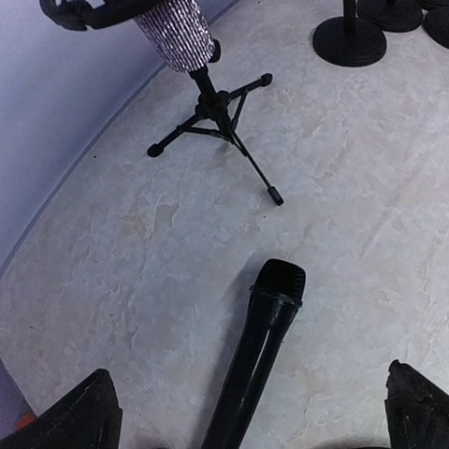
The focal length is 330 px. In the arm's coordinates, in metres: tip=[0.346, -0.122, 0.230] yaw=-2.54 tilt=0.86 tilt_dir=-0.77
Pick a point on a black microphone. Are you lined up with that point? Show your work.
Black microphone: at (277, 292)
Where the gripper would land, going straight down: (305, 361)
Error right in the picture ≈ -0.018 m
Error up in the picture ≈ 0.062 m
Picture right, in the arm's axes = (cos(yaw), sin(yaw)) = (cos(-2.54), sin(-2.54)) = (-0.824, -0.566)
Picture up, in the arm's axes = (-sin(yaw), cos(yaw)) = (0.566, -0.824)
Move = error right × picture right + error up × picture up = -0.018 × (-0.824, -0.566) + 0.062 × (0.566, -0.824) = (0.050, -0.041) m
New position = tip + move = (0.346, -0.122) + (0.050, -0.041) = (0.396, -0.163) m
Length of the move = √(0.050² + (-0.041)²) = 0.065 m
Lined up (within 0.02 m)? 0.065 ≥ 0.02, so no
